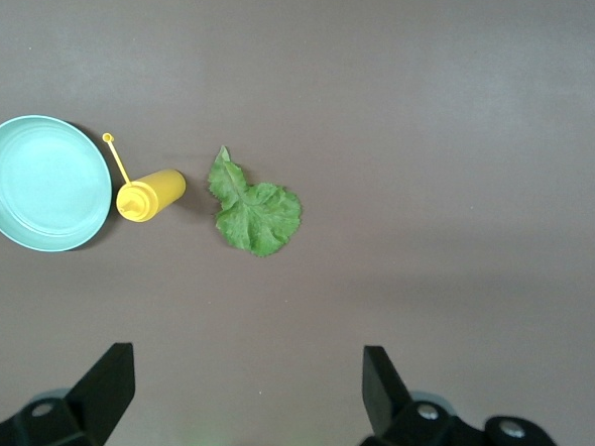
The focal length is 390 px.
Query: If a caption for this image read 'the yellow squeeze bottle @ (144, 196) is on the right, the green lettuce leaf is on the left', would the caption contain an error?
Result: yes
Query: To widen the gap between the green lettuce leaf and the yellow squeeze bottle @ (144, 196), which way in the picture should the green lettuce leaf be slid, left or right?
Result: right
